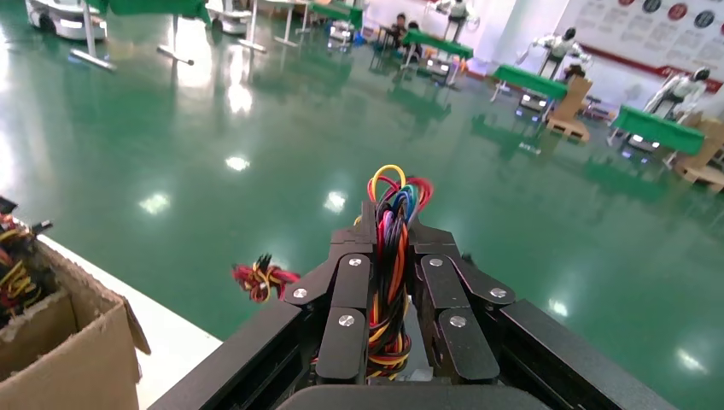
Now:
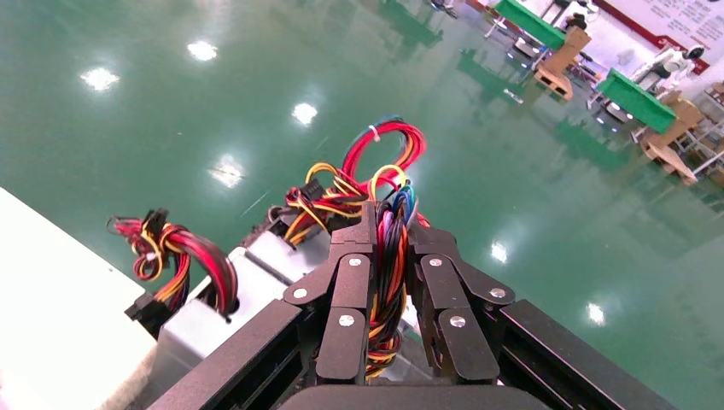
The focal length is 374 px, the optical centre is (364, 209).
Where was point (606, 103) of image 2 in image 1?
[627, 137]
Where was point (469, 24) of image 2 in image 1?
[473, 93]
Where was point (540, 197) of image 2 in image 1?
[581, 238]
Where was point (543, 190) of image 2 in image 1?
[582, 230]
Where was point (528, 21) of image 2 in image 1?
[527, 80]
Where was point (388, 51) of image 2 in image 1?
[404, 132]
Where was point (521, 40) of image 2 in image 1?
[525, 97]
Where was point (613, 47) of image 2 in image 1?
[617, 86]
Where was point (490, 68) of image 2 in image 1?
[502, 128]
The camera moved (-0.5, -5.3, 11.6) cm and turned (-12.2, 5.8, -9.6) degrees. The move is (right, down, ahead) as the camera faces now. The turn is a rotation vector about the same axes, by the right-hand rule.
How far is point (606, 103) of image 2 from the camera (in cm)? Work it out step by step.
Match in image 1: (627, 137)
Lens distortion: small
With the camera's turn undone = (627, 137) rotated by (12.2, -5.8, 9.6) degrees = (600, 100)
Disparity in x = 600 - 606 = -6 px, too small to triangulate
Estimated depth ~ 512.4 cm
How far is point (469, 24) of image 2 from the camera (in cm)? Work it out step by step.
Match in image 1: (473, 93)
Lens distortion: small
With the camera's turn undone = (473, 93) rotated by (12.2, -5.8, 9.6) degrees = (466, 22)
Disparity in x = 466 - 469 = -3 px, too small to triangulate
Estimated depth ~ 475.2 cm
